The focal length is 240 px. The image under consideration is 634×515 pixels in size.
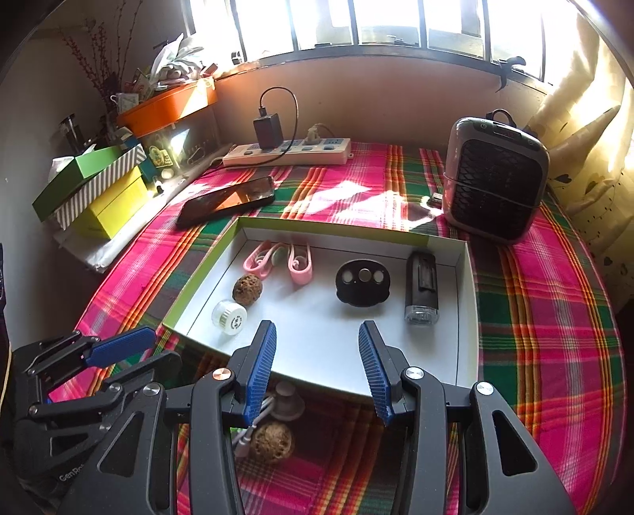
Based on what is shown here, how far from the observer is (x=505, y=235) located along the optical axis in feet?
0.689

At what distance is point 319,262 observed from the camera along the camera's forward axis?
245mm

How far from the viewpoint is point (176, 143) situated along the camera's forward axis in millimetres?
456

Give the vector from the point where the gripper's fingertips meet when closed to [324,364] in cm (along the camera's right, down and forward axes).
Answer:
(0.6, 3.8, 4.6)

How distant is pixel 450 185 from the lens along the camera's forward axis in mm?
224

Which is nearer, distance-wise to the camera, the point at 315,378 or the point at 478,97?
the point at 315,378

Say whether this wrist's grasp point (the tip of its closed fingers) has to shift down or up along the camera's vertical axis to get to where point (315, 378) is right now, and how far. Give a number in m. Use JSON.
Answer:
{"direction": "down", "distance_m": 0.048}

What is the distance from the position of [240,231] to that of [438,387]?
25.1 centimetres

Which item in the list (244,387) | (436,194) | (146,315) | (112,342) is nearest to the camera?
(244,387)

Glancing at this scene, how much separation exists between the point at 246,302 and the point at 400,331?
0.133 m

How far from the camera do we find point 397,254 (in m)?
0.230

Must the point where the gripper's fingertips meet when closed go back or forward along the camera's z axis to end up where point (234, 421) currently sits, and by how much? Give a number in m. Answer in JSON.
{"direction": "back", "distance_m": 0.065}

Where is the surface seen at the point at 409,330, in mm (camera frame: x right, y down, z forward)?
(76, 52, 183)

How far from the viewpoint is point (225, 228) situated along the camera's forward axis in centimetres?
31.2

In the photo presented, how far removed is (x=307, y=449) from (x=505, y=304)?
8.47 inches

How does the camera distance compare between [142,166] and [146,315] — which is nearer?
[146,315]

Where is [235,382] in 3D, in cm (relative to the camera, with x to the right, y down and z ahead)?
(-2.8, 4.0, 7.5)

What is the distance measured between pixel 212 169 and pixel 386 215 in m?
0.404

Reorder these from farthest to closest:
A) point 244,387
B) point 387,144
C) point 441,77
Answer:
point 387,144 → point 441,77 → point 244,387

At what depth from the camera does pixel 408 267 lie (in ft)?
0.688

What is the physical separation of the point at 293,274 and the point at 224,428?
0.166 m

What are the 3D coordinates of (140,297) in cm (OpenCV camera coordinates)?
(-22.1, 4.0, 25.0)

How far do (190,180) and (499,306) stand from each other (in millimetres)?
606

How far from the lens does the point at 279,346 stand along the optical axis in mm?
191

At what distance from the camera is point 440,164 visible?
0.374 metres

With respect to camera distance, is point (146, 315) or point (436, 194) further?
point (436, 194)

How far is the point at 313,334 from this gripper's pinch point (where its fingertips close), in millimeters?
68
